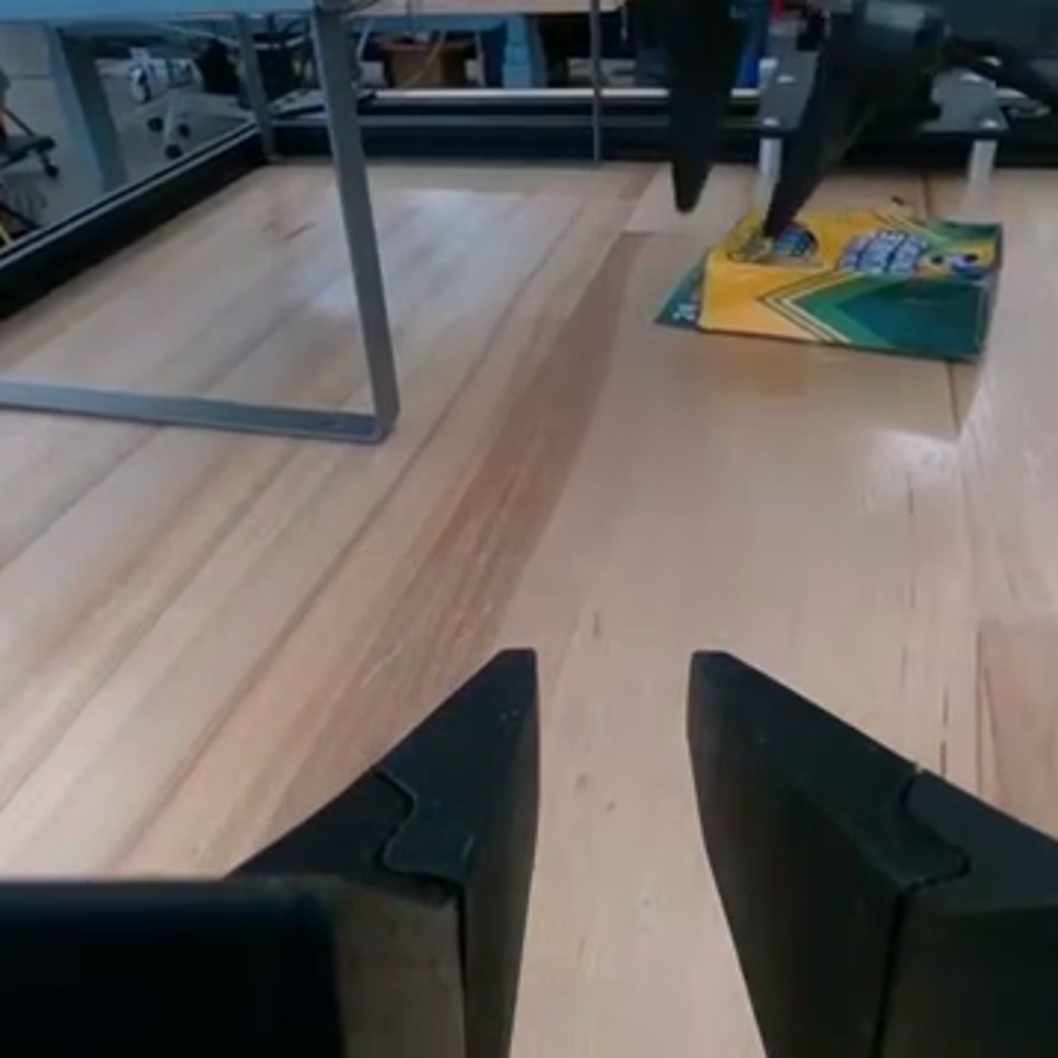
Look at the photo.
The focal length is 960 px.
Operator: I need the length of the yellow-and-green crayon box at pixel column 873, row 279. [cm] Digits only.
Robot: 9.8
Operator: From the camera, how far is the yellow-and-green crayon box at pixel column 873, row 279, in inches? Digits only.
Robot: 13.2
